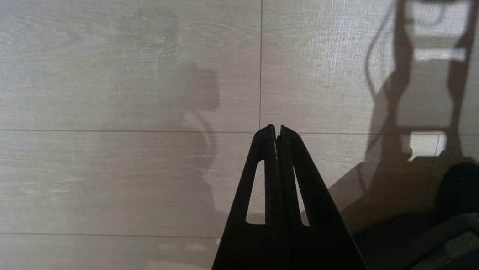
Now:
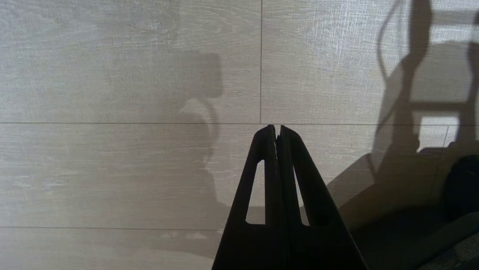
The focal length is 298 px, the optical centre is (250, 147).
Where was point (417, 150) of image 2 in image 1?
[410, 159]
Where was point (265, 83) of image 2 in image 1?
[264, 94]
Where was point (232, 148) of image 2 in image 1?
[232, 156]
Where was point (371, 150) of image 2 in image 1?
[366, 159]
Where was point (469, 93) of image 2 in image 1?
[455, 105]
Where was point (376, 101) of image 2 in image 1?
[370, 111]
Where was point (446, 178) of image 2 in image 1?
[439, 186]
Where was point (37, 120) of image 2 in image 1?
[46, 128]
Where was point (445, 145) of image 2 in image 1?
[437, 154]
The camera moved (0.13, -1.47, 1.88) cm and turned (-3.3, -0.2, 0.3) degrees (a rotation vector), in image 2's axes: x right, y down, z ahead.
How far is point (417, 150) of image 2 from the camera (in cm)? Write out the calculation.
Same point in image 1: (410, 159)
Lens distortion: small
Without the rotation = (410, 159) rotated by (3.3, 0.2, -0.3) degrees = (411, 141)
Parallax in y = 141 − 150 = -9 px, too small to triangulate
Depth ≈ 45.7 cm
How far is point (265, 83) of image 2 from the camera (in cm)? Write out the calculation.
Same point in image 1: (264, 94)
Lens distortion: small
Without the rotation = (264, 94) rotated by (3.3, 0.2, -0.3) degrees = (265, 76)
Parallax in y = 76 − 83 = -7 px, too small to triangulate
Depth ≈ 42.1 cm
